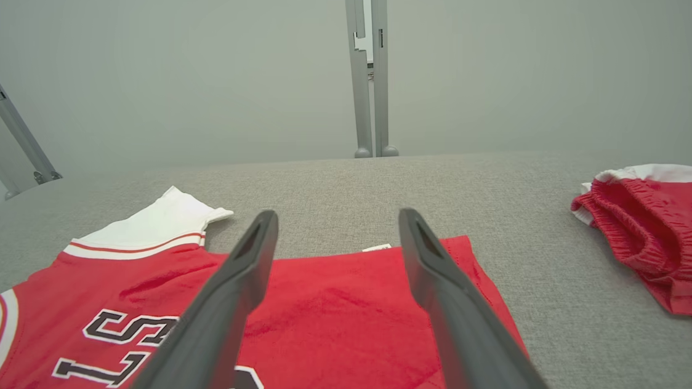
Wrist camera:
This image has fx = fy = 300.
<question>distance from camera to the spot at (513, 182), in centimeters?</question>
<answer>Around 35.7 centimeters.</answer>
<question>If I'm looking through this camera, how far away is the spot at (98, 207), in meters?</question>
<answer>I'd say 0.392 meters.</answer>
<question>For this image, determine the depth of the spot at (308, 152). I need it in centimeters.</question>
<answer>About 79.6 centimeters from the camera.</answer>
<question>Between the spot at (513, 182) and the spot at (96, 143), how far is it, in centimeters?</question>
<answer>Estimated: 105.4 centimeters.</answer>
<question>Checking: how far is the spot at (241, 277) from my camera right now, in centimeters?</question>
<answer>I'd estimate 7.6 centimeters.</answer>
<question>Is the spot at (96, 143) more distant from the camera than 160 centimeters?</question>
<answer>no</answer>
